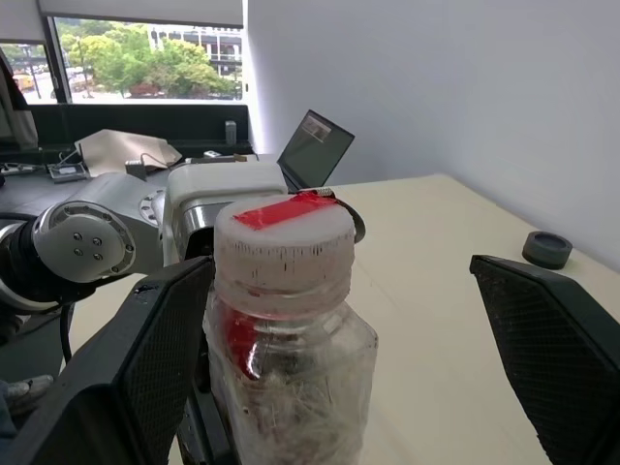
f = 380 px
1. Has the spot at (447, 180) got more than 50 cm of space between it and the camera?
yes
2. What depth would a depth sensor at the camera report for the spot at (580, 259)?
59.5 cm
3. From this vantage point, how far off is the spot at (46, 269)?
23.9 cm
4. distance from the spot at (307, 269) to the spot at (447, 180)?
81.6 cm
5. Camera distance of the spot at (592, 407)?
6.3 cm
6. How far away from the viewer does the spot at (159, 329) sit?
6.9 cm
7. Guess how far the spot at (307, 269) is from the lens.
8.9 cm
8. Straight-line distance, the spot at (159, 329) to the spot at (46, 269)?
21.7 cm
